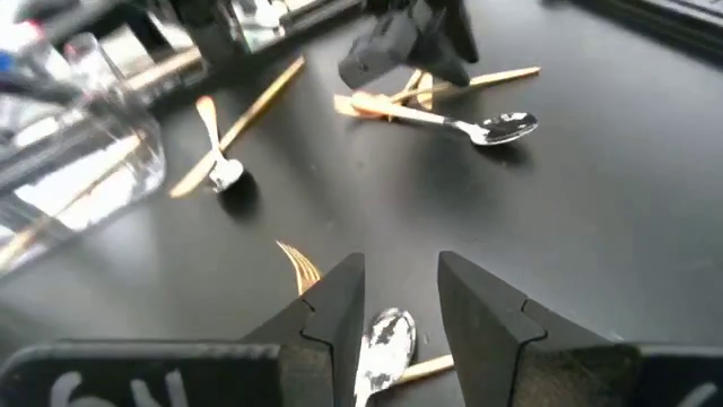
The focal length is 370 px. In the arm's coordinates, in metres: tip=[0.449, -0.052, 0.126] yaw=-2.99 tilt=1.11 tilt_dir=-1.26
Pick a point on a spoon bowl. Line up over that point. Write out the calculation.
Spoon bowl: pixel (385, 340)
Where the gripper would land: (456, 385)
Error right in the image ≈ -0.036 m
Error up in the image ≈ 0.025 m
Image right, in the arm's axes = (cos(yaw), sin(yaw)) = (cos(-2.99), sin(-2.99)) = (-0.989, -0.151)
Image up, in the arm's axes = (-sin(yaw), cos(yaw)) = (0.151, -0.989)
Move = error right × image right + error up × image up = -0.036 × (-0.989, -0.151) + 0.025 × (0.151, -0.989) = (0.039, -0.019) m
New position = tip + move = (0.449, -0.052) + (0.039, -0.019) = (0.488, -0.071) m
Length of the move = √(0.039² + (-0.019)²) = 0.043 m
Lined up already (within 0.02 m)? 0.043 ≥ 0.02, so no
